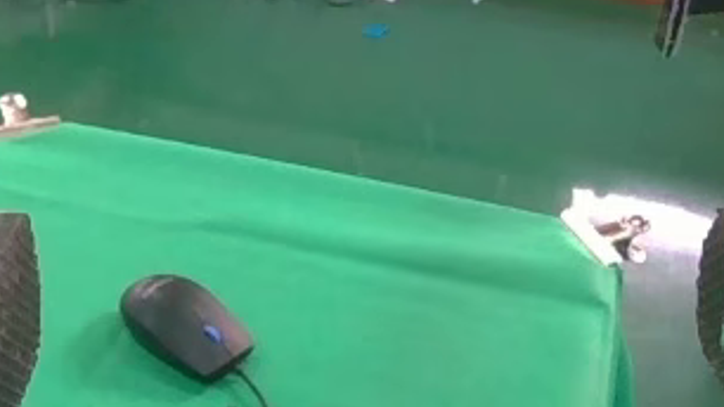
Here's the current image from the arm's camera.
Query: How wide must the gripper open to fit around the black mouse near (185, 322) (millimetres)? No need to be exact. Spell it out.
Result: Fifty-eight millimetres
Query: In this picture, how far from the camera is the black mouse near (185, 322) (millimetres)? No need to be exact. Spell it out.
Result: Seven hundred twenty-two millimetres
